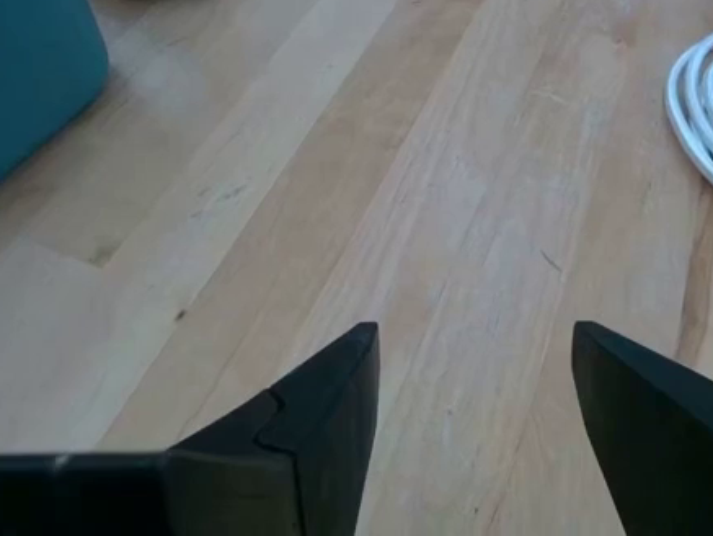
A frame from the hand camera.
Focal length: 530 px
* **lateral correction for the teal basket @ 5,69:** Left.
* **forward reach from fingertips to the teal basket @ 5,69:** 5.4 in.
